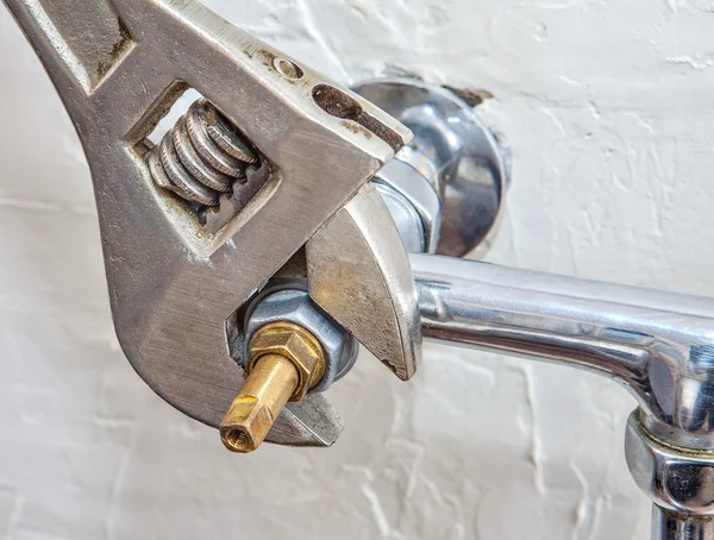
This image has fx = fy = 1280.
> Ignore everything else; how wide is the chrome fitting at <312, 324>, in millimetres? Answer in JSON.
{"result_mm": 27}
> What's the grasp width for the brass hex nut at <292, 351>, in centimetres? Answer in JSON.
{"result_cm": 1.9}
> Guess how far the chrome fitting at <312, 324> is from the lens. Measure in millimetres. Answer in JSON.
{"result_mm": 305}
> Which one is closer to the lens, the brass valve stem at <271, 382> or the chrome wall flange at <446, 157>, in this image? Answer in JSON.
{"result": "brass valve stem"}
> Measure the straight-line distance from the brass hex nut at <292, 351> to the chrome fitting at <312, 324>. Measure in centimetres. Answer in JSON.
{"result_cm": 0.9}
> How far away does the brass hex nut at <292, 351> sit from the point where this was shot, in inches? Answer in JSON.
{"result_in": 11.8}
